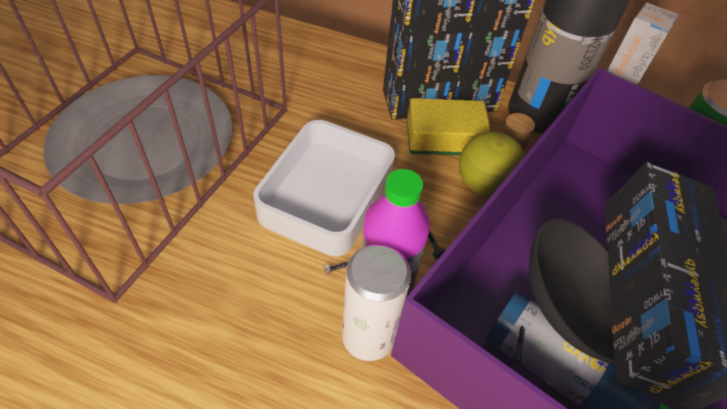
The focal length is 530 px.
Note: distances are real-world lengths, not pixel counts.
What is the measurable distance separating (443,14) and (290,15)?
0.663 m

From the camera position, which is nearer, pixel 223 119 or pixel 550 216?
pixel 550 216

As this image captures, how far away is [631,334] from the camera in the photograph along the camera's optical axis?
0.432m

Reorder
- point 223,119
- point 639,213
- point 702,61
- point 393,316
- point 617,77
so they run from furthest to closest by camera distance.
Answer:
point 702,61 > point 223,119 > point 617,77 > point 639,213 > point 393,316

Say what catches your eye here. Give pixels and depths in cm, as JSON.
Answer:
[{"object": "cylinder", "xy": [518, 128], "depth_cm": 68.1}, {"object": "tray", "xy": [324, 187], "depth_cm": 64.7}, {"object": "sponge", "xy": [444, 125], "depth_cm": 67.1}, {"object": "can", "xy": [374, 300], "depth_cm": 41.6}]

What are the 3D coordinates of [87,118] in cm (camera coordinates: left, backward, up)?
(35.6, -68.3, 11.0)

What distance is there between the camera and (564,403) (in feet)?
1.649

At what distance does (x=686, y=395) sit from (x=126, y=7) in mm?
901

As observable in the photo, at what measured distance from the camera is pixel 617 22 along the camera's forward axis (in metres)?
0.606

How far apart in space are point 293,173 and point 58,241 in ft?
0.890

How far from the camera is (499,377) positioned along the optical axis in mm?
410

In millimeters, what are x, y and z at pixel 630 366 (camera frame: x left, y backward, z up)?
(-211, -419, -128)

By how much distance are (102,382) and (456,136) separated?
0.472 meters

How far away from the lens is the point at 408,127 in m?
0.708

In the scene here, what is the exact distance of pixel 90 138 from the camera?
67.0 centimetres

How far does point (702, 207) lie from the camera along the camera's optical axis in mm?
485

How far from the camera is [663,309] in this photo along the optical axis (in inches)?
15.93

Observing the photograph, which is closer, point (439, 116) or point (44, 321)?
point (44, 321)
